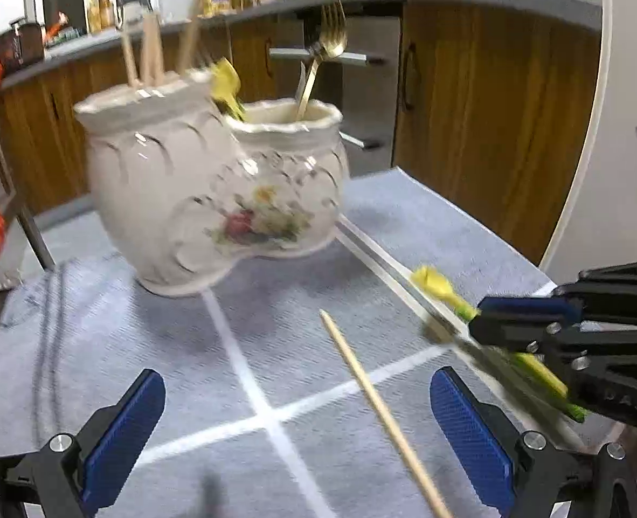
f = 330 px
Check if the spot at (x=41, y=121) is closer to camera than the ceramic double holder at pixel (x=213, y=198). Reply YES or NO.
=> NO
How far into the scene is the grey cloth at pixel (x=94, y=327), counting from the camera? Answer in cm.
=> 18.1 cm
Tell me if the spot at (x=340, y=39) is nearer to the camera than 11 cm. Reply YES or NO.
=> NO
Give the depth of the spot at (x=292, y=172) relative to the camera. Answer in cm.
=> 19.2 cm
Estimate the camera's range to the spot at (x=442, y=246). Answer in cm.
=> 25.7 cm
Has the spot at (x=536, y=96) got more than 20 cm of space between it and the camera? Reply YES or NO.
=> YES
